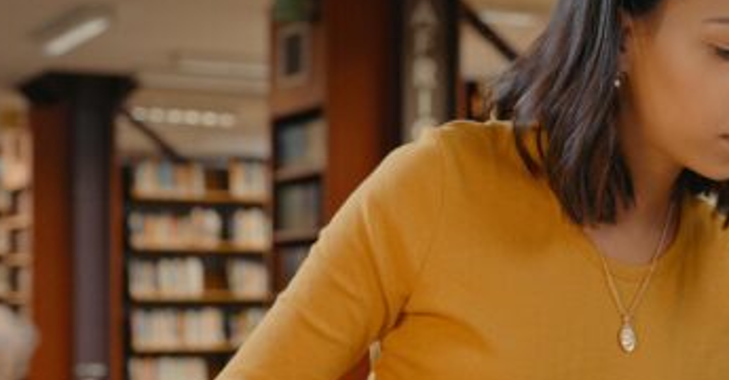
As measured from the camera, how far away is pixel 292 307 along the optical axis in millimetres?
1541

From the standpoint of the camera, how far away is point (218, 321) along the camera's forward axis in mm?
11352

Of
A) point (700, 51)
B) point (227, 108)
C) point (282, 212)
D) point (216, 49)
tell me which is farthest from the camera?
point (227, 108)

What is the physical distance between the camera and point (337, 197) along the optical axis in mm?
6829

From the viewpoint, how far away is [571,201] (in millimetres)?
1589

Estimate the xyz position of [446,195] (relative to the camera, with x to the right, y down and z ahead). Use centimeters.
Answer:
(9, 1, 159)

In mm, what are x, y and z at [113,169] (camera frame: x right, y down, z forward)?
(-1854, -143, 11136)

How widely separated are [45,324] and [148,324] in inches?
29.1

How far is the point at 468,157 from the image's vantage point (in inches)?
64.2

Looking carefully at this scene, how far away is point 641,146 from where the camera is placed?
1.67m

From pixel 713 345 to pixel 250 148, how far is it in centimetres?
1376

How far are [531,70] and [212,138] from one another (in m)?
13.0

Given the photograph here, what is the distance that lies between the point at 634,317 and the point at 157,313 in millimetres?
9807

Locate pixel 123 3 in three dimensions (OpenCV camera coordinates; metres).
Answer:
(-1.33, -1.04, 8.38)

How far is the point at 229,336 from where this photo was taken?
1137cm

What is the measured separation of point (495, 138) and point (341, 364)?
332 mm

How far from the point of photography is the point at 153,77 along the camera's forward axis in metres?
11.0

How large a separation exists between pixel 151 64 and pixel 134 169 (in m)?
1.16

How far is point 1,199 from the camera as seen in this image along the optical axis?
13.2m

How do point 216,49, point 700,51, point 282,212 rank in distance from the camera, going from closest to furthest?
point 700,51
point 282,212
point 216,49

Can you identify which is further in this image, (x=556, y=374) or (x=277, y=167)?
(x=277, y=167)

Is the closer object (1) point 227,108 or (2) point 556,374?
(2) point 556,374

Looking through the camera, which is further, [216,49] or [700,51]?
[216,49]
